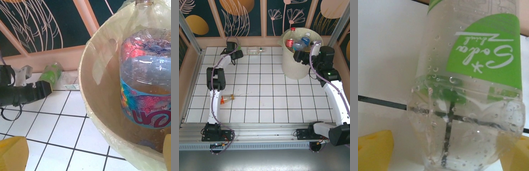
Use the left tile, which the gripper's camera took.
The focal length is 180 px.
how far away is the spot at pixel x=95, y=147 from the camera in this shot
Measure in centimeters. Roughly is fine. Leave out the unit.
47
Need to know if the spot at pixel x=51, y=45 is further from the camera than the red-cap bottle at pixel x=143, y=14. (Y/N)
Y
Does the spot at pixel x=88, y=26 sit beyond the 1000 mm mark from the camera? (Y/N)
N
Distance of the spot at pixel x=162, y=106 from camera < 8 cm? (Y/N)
N
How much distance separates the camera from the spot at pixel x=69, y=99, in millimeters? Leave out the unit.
627
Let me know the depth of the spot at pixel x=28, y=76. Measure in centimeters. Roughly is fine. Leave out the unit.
62
